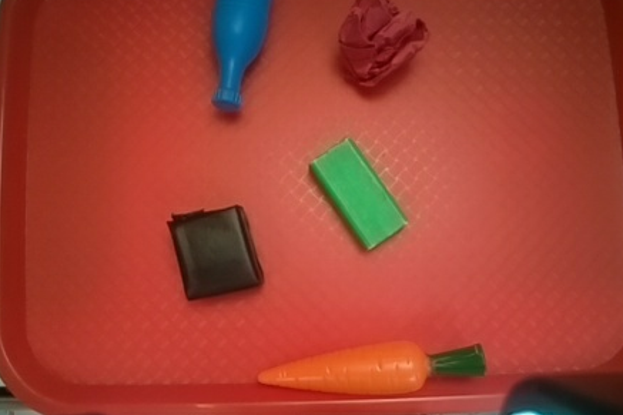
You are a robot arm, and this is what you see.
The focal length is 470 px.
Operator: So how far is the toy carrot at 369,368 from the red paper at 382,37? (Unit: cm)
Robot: 19.3
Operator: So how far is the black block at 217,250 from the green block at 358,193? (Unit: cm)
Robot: 9.0
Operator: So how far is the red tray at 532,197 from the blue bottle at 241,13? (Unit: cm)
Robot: 21.3
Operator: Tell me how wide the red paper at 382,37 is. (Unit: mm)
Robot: 45
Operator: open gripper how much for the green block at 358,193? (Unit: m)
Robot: 0.032
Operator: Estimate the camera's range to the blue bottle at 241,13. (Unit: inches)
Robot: 11.0
